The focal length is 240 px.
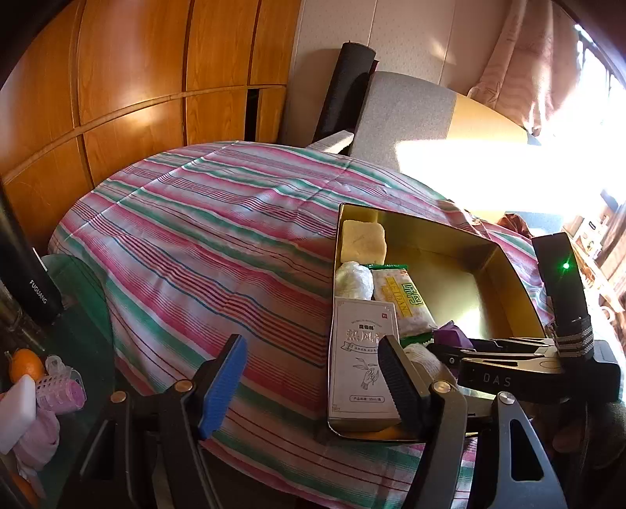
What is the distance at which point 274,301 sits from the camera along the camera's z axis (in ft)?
0.803

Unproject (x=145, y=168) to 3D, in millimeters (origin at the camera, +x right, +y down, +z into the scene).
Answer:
(-416, -266, 455)

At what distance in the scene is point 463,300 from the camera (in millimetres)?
279

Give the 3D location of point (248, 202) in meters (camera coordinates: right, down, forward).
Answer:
(-0.101, -0.116, 0.369)

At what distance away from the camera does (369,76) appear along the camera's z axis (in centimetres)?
80.4

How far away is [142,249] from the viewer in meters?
0.263

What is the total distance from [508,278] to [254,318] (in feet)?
1.168

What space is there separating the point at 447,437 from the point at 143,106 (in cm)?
85.1

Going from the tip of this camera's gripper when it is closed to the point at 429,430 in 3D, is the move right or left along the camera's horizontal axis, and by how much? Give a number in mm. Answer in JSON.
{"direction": "right", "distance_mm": 38}

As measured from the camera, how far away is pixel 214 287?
24.4cm

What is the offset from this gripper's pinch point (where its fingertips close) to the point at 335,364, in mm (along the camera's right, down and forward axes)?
(16, 24, 19)

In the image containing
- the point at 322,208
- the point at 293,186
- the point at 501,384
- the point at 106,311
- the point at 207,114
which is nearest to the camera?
the point at 501,384

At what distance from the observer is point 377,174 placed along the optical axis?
0.494 metres

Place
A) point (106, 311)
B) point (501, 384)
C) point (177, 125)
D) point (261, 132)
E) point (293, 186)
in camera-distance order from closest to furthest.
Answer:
point (501, 384)
point (106, 311)
point (293, 186)
point (177, 125)
point (261, 132)

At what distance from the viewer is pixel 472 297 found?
0.936 feet

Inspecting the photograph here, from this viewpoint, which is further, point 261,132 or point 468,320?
point 261,132

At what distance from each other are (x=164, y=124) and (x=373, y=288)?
0.793 m

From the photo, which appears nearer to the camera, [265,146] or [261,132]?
[265,146]

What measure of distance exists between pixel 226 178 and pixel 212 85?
1.937ft

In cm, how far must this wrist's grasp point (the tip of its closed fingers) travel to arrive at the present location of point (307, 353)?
8.6

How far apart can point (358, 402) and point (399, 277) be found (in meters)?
0.170

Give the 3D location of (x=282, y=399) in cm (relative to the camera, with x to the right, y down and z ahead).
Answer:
(-2.3, 10.1, 17.5)

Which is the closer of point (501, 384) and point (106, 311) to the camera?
point (501, 384)

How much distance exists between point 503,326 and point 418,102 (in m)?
0.943

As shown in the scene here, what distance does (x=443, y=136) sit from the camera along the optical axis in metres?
0.766

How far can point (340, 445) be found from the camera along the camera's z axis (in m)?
0.152

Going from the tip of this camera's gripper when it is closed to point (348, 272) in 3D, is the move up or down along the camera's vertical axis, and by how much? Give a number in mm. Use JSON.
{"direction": "up", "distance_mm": 37}
